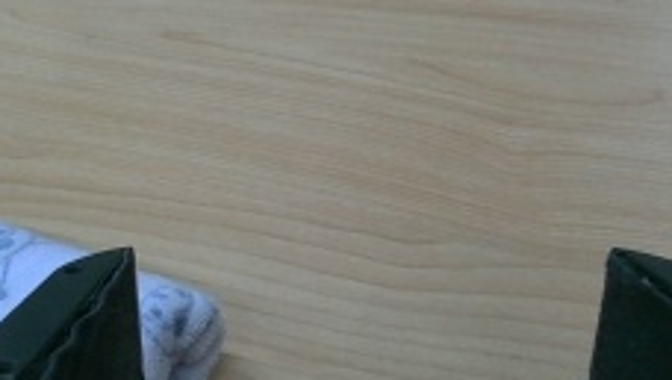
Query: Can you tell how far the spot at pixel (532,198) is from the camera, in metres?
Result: Maybe 0.214m.
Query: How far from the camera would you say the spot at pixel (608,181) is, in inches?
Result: The camera is 8.6in from the spot at pixel (608,181).
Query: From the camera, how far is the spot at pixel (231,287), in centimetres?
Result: Looks like 19.4cm.
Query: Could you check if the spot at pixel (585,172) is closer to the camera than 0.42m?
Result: yes
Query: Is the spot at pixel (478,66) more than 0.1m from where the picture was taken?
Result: yes
